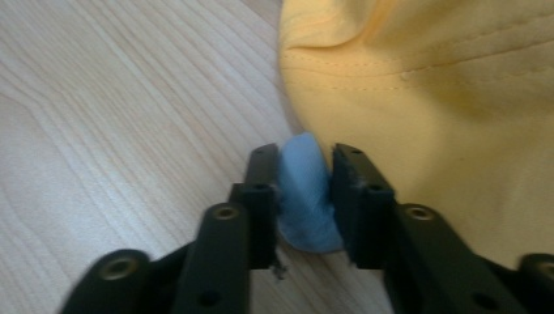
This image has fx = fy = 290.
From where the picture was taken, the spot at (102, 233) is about 4 inches away.
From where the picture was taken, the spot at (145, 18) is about 5 inches away.
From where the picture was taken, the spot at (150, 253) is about 4 inches away.
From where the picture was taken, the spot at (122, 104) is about 5 inches away.
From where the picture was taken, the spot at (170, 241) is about 4 inches away.
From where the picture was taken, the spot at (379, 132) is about 5 inches away.
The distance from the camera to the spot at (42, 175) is 4 inches.
